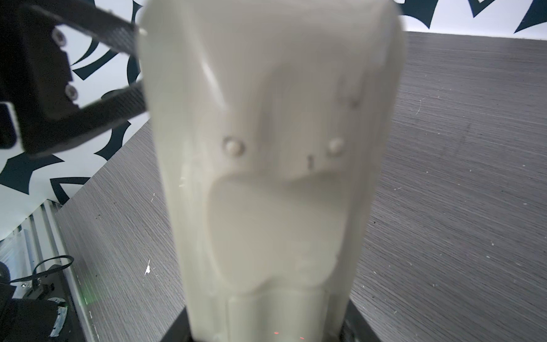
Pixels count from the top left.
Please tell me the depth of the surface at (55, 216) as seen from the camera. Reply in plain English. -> I'd say 0.459 m.
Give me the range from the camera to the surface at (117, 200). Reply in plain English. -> 0.422 m, roughly.
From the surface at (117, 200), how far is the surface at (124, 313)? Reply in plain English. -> Just about 0.214 m.
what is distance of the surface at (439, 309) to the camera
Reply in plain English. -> I'd estimate 0.206 m.
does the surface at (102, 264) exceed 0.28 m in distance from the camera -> Yes.
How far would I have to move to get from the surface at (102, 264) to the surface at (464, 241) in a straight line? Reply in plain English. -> Looks like 0.524 m.
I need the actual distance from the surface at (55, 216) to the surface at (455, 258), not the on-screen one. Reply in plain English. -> Estimated: 0.727 m.
